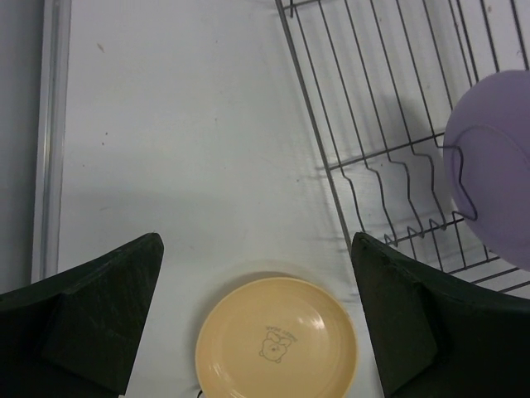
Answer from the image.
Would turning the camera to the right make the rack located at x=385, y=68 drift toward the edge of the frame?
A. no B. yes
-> A
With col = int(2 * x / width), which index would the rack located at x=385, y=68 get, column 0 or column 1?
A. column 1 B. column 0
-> A
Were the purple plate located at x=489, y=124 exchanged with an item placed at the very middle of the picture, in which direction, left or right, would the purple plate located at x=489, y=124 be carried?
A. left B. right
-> A
